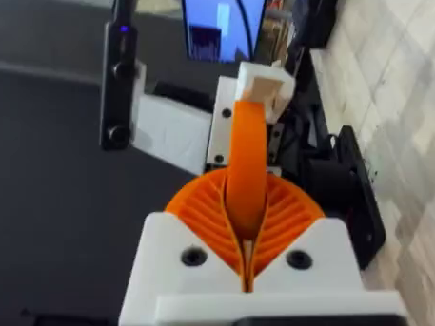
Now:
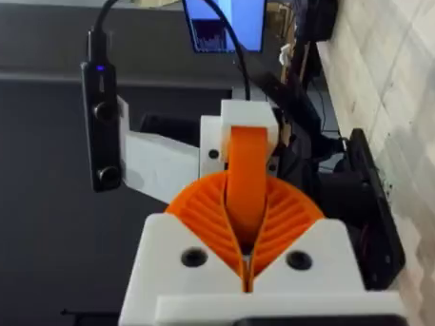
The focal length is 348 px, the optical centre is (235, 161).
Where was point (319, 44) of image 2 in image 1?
[313, 52]
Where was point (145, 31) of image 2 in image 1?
[139, 34]
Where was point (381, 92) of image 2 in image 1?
[372, 90]
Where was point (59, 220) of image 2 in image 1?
[29, 213]
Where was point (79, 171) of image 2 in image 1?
[56, 165]
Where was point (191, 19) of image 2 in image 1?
[189, 25]
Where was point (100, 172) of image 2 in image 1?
[110, 130]
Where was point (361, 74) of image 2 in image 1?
[354, 76]
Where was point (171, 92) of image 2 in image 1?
hidden
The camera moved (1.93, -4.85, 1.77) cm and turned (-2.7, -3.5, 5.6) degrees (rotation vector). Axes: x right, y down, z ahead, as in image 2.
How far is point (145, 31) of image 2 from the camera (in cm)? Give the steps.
In image 1: (139, 34)
Lens distortion: small
Without the rotation = (139, 34) rotated by (2.7, 3.5, -5.6) degrees = (147, 26)
Shift in y = 26 - 31 = -5 px, too small to triangulate
Depth by eye ~ 331.3 cm
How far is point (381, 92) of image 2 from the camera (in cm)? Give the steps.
In image 1: (372, 90)
Lens distortion: small
Without the rotation = (372, 90) rotated by (2.7, 3.5, -5.6) degrees = (390, 56)
Shift in y = 56 - 92 = -36 px
Pixels from centre = 56 - 161 = -105 px
Depth = (focal length * move down - pixels from centre * move ahead) / shift = (348 * (-4.85) - (-105) * 1.77) / (-36) = (-1687.8 - (-185.85)) / (-36) = -1501.95 / (-36) = 41.7 cm
